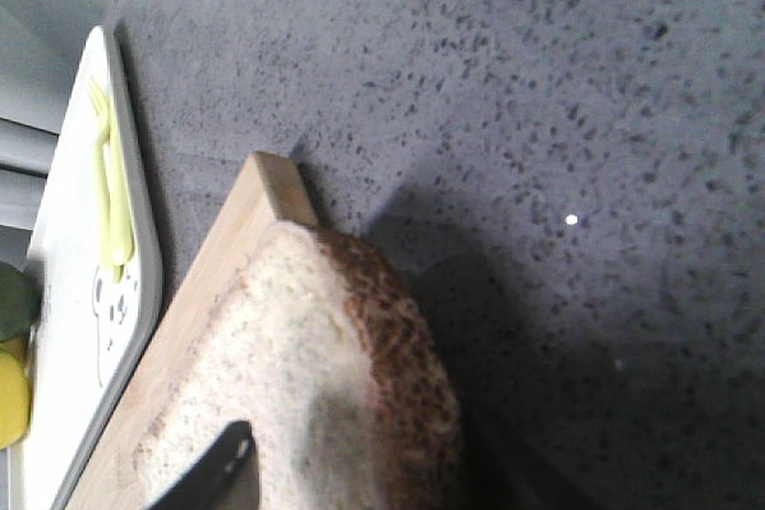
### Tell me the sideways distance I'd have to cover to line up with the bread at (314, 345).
10 mm to the left

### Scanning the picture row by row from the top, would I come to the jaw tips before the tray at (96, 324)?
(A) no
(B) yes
A

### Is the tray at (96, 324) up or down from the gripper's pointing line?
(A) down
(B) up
A

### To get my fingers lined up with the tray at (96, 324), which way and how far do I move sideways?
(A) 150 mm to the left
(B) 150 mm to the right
A

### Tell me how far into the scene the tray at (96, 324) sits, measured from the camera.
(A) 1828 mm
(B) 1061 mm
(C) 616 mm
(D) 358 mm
D

